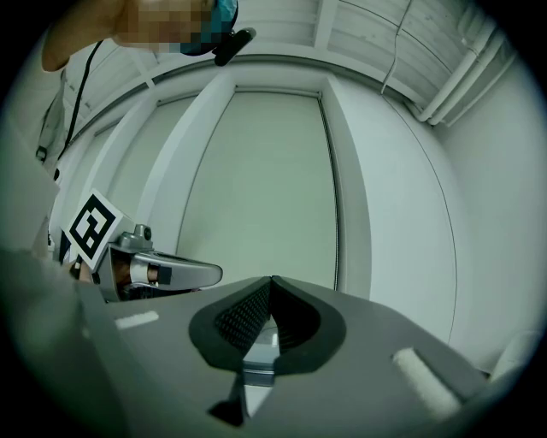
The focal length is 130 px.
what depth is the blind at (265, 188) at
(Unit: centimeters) 59.0 cm.
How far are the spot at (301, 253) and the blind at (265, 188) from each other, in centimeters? 33.1 cm.
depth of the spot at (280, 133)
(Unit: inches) 27.3 in.
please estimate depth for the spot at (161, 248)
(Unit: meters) 0.380 m.
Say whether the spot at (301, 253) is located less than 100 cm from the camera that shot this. Yes.
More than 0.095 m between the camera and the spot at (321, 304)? No.
